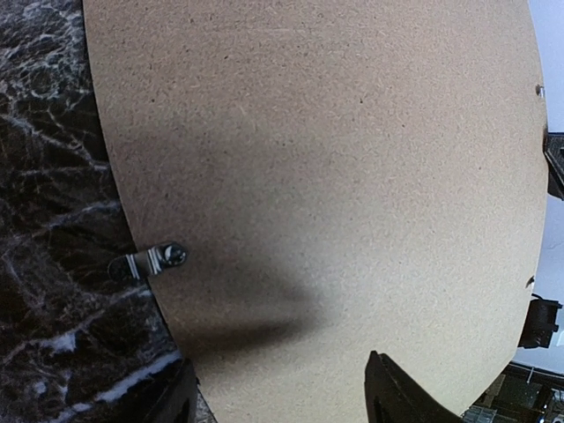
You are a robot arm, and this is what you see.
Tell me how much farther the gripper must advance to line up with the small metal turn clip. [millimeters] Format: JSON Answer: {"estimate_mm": 8}
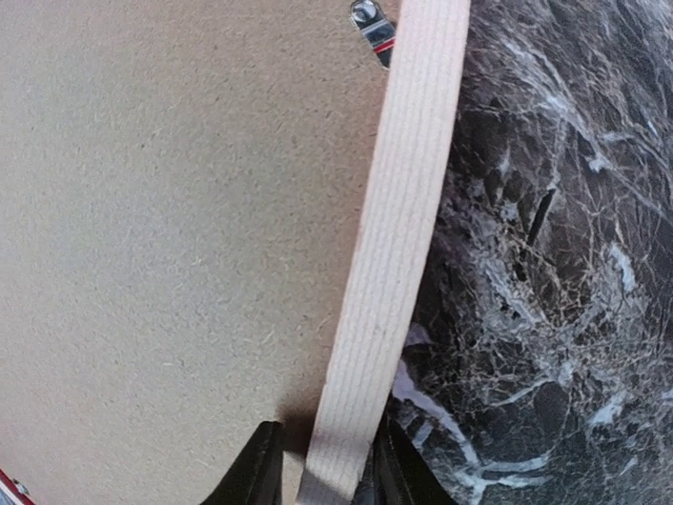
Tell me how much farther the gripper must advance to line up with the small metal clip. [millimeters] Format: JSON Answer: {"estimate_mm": 35}
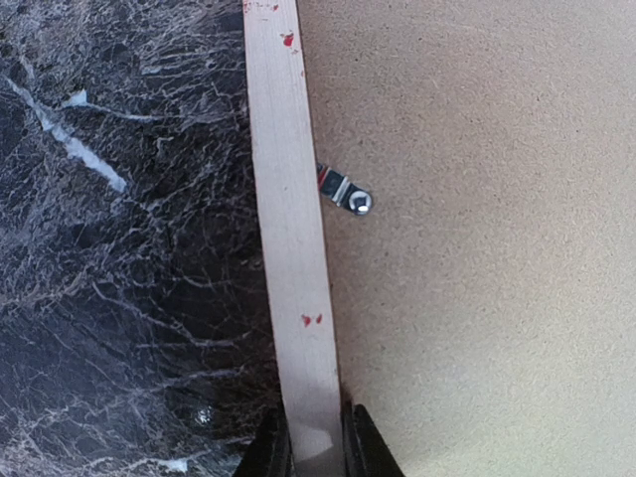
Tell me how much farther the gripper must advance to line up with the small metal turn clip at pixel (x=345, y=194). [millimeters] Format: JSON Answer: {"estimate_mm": 33}
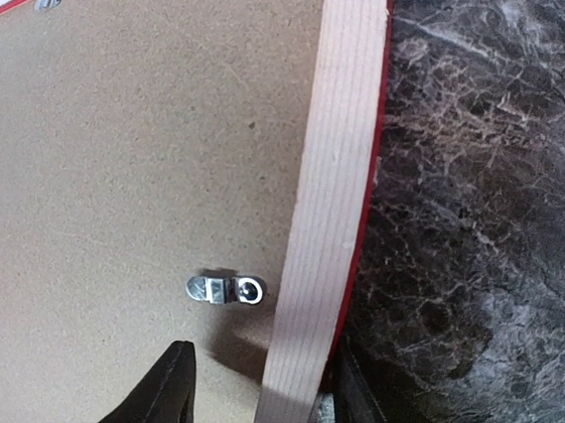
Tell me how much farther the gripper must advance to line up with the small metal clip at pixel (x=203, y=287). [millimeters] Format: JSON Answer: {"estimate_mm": 20}
